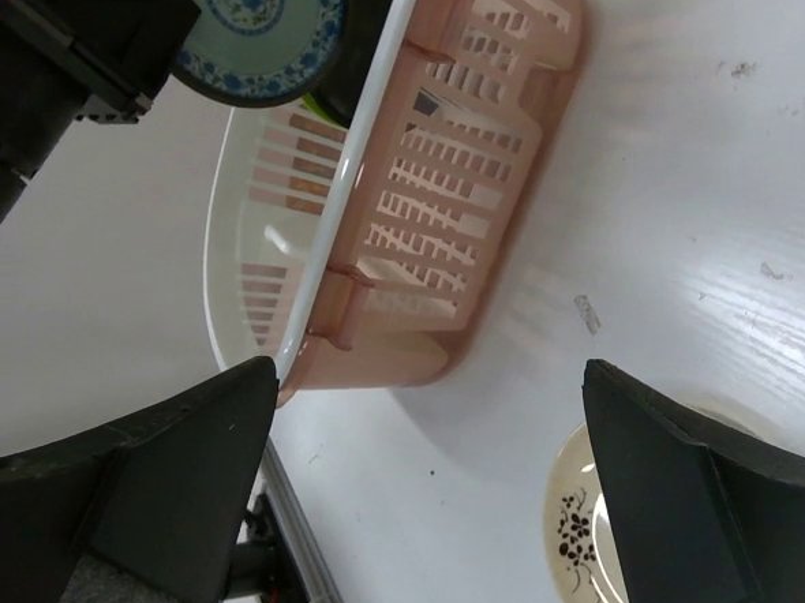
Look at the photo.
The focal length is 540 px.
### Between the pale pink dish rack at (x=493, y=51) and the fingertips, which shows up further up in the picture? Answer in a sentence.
In the picture, the pale pink dish rack at (x=493, y=51) appears further up.

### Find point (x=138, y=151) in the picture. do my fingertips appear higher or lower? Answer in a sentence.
In the picture, the fingertips appear lower than point (x=138, y=151).

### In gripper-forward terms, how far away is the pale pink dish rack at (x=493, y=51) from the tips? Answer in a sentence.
Ignoring sideways offset, the pale pink dish rack at (x=493, y=51) is ahead of the fingertips along the approach axis by 25.3 cm.

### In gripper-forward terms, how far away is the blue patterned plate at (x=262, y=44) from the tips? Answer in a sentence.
Ignoring sideways offset, the blue patterned plate at (x=262, y=44) is ahead of the fingertips along the approach axis by 30.3 cm.

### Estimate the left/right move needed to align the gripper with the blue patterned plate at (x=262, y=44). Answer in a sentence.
For the fingers to line up with the blue patterned plate at (x=262, y=44), the hand should shift 12.9 cm to the left.

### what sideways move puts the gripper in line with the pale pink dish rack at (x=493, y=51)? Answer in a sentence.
Lining my fingers up with the pale pink dish rack at (x=493, y=51) takes a sideways move of 3.2 cm to the right.

